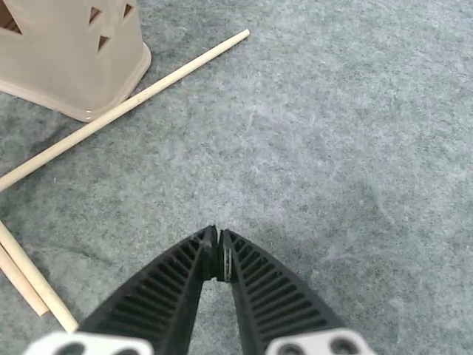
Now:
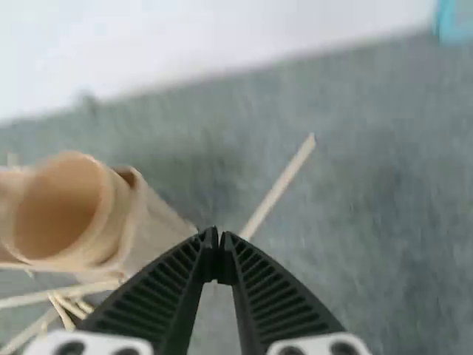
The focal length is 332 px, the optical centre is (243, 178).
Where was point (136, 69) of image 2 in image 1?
out of view
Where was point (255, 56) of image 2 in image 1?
out of view
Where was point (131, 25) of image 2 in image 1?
out of view
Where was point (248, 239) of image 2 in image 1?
[210, 100]
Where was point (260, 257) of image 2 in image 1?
on the gripper
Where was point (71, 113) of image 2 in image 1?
out of view
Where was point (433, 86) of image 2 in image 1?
out of view
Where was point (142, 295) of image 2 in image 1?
on the gripper
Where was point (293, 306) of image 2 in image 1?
on the gripper
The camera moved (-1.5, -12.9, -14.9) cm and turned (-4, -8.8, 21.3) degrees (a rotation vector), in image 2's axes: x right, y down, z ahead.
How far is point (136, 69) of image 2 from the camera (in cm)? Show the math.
In image 1: out of view, so can't triangulate
Estimated depth ~ 48.4 cm
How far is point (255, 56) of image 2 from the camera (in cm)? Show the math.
In image 1: out of view, so can't triangulate
Estimated depth ~ 48.8 cm
